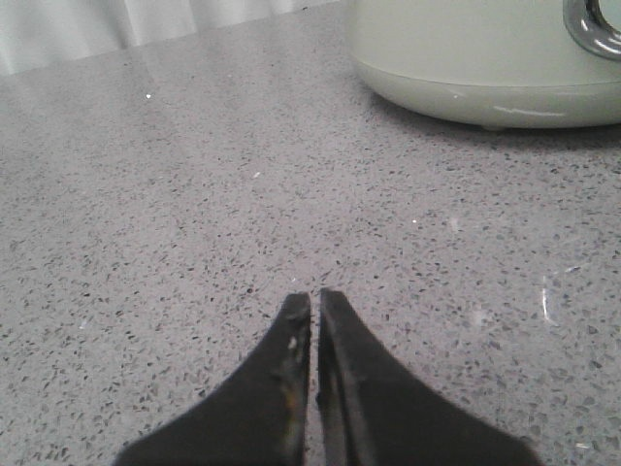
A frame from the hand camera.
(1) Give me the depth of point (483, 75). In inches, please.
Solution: 9.0
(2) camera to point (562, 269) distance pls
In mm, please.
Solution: 180
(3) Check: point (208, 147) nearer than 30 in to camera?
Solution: Yes
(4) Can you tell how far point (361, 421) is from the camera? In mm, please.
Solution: 60
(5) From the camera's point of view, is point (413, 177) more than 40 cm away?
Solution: No
